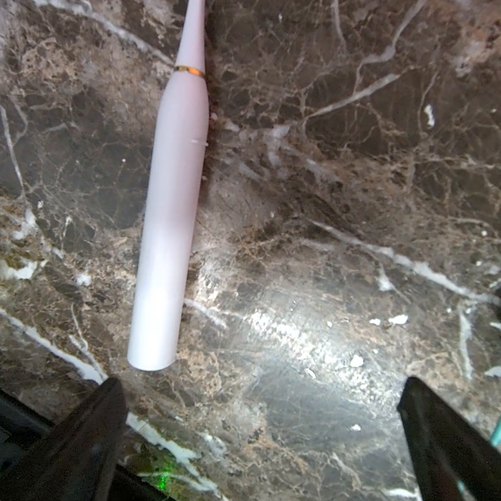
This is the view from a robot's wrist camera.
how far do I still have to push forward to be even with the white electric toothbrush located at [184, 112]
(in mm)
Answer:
78
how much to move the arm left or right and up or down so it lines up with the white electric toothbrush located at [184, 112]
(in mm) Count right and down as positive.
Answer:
-33, -66
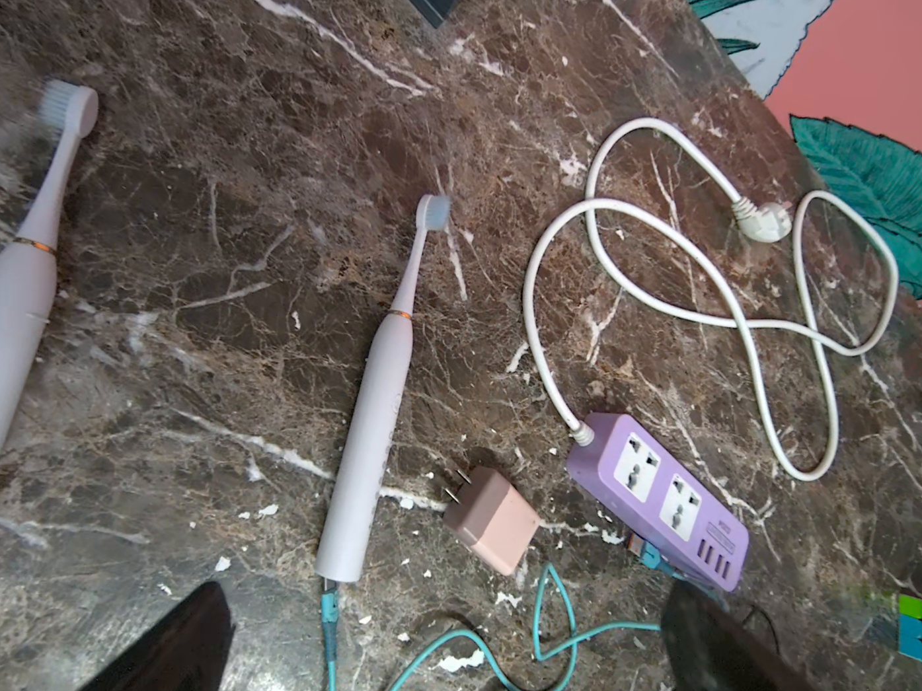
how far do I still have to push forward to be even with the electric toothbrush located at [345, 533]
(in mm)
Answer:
101
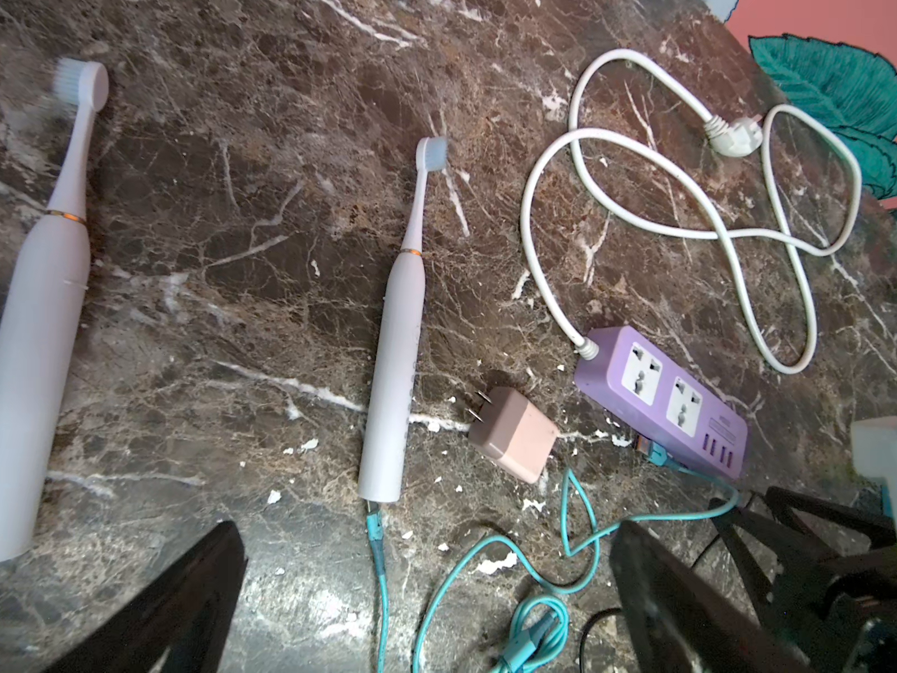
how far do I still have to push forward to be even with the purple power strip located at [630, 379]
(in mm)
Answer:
164
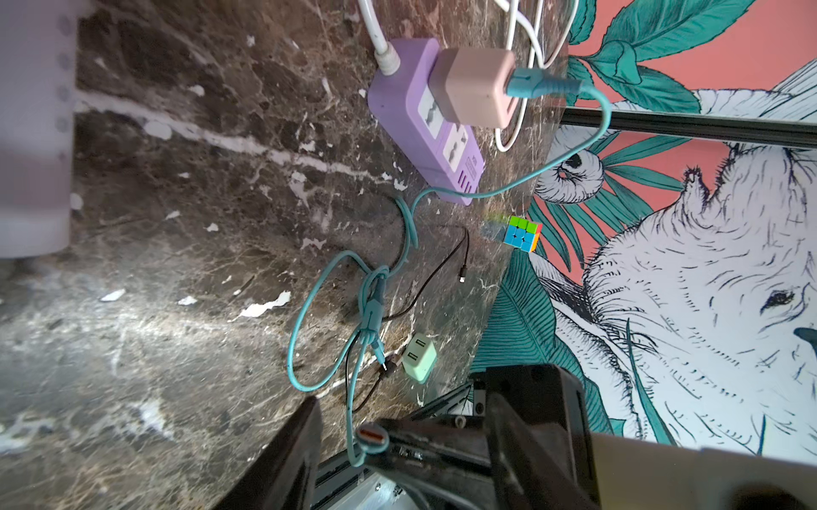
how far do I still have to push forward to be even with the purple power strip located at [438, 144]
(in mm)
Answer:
163
